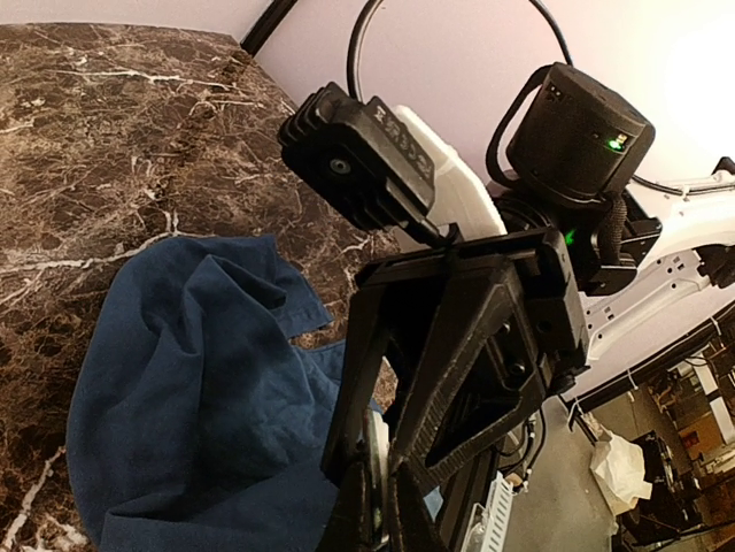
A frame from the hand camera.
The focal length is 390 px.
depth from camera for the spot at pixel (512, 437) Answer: 51.0 cm.
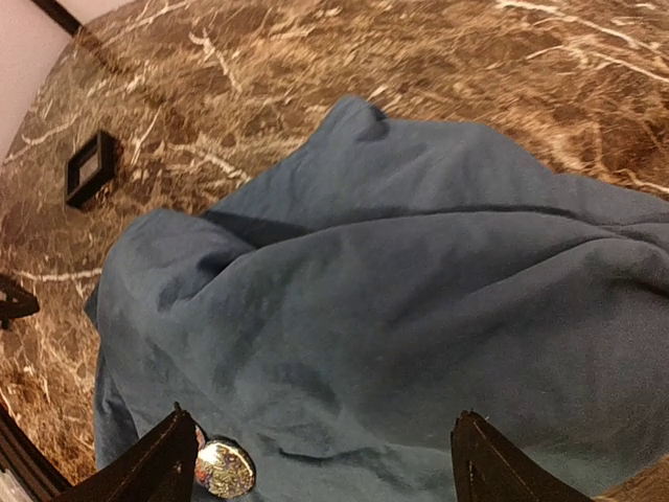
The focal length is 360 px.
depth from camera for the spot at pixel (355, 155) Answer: 22.7 cm.
